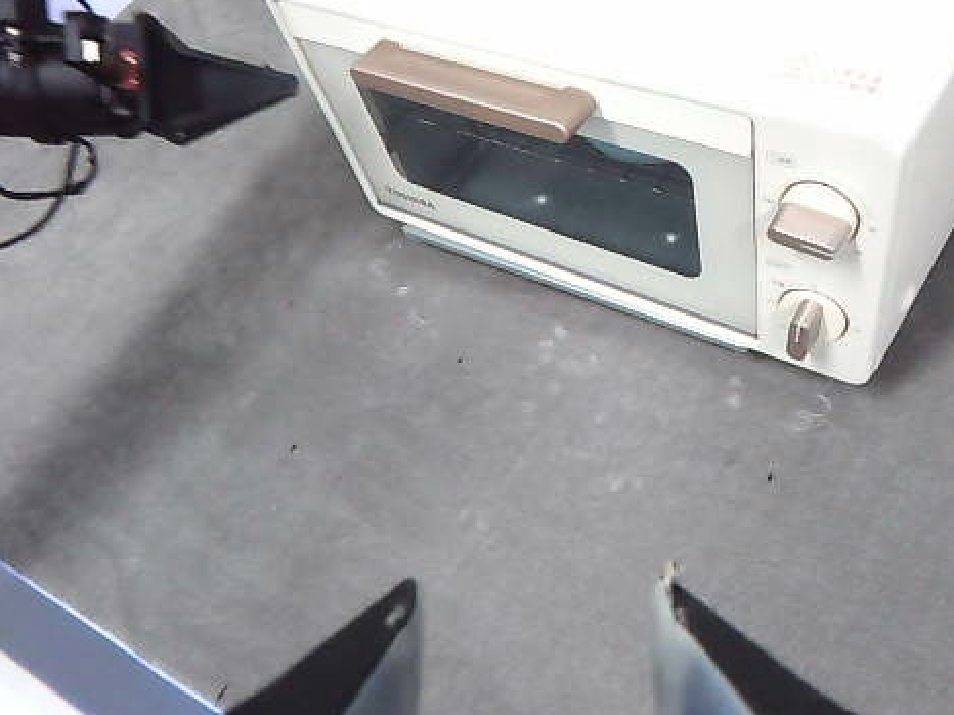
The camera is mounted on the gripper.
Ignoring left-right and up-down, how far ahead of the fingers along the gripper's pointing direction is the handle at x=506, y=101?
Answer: 13.6 in.
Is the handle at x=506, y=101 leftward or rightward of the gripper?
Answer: Left.
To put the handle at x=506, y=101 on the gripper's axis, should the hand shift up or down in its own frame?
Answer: Up.
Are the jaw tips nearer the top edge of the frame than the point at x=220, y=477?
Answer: No.
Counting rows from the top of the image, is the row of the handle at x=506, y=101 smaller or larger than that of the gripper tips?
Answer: Smaller.
